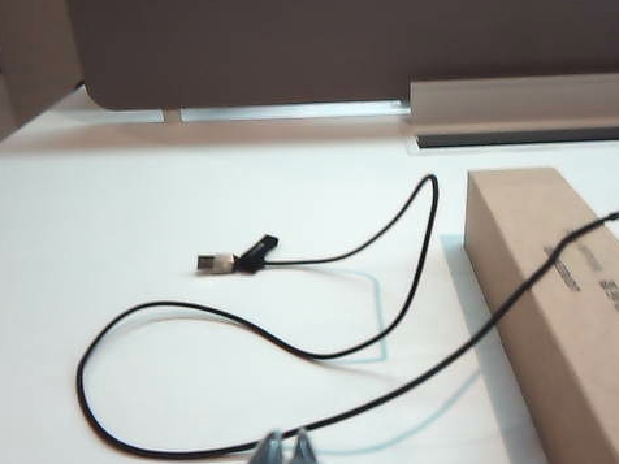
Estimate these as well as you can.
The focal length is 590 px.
From the camera's point of view, which is nearer: the point at <454, 33> or the point at <30, 242>?

the point at <30, 242>

Hey, which is nearer the camera, the point at <255, 9> or the point at <81, 228>?

the point at <81, 228>

Would you say the point at <120, 296> lies more than 30 centimeters from where the camera is? (yes/no)

yes

What's the straight distance from the point at <314, 109> over to the point at <225, 121>?

~12.1 centimeters

What's the spatial distance between the point at <454, 33> and the point at <81, 228>?

~49.1 centimeters

